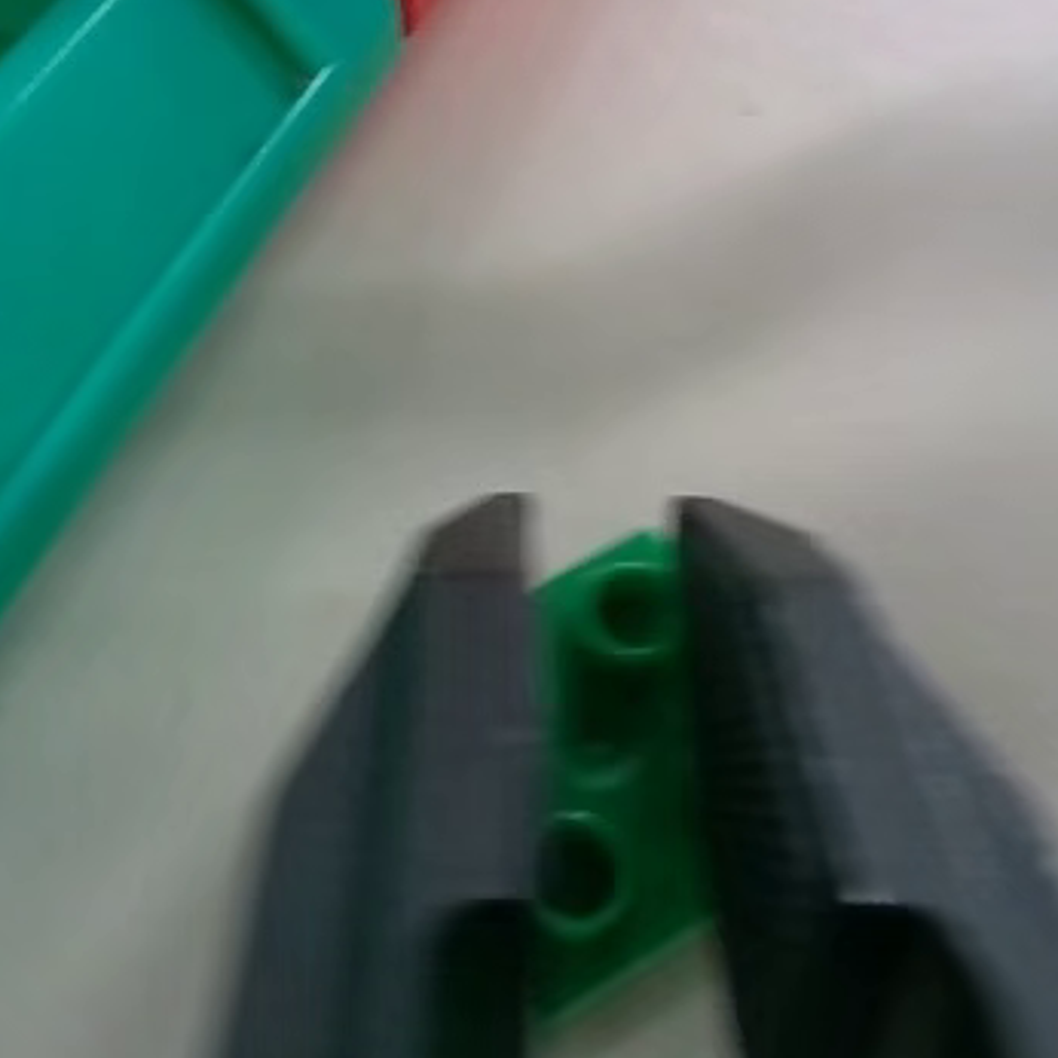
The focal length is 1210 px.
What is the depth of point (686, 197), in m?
0.135
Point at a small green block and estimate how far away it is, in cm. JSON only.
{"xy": [610, 796], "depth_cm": 8.9}
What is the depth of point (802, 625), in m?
0.075
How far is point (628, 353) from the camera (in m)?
0.126
